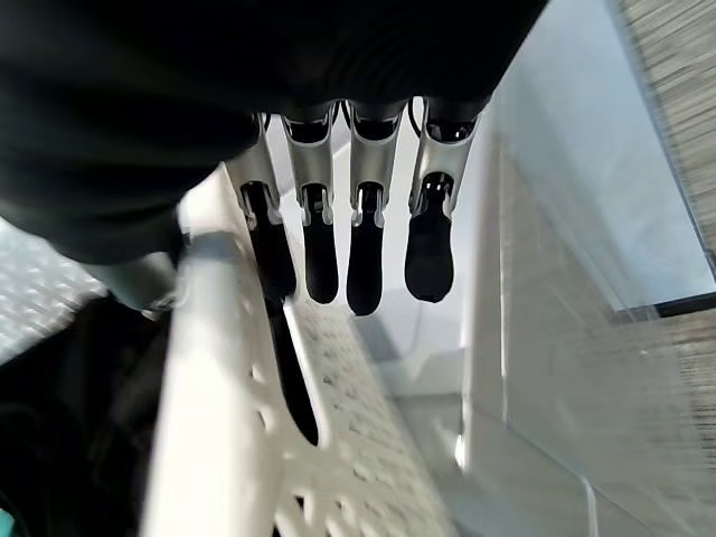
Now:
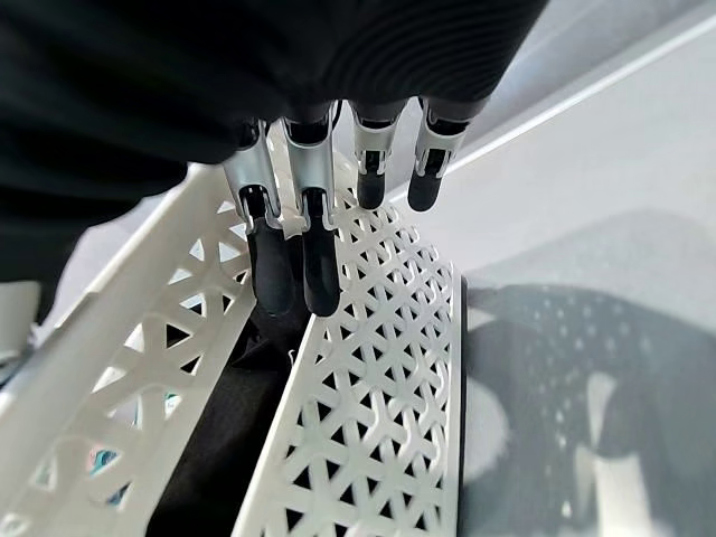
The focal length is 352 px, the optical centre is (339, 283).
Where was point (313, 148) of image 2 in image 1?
on the gripper
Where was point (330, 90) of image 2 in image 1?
on the gripper
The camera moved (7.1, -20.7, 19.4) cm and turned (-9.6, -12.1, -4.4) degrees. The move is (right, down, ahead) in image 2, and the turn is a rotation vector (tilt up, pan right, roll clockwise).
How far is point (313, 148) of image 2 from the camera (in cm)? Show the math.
In image 1: it moves with the camera, so can't triangulate
Depth ~ 10.2 cm
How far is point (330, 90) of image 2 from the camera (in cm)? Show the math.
In image 1: it moves with the camera, so can't triangulate
Depth ~ 6.0 cm
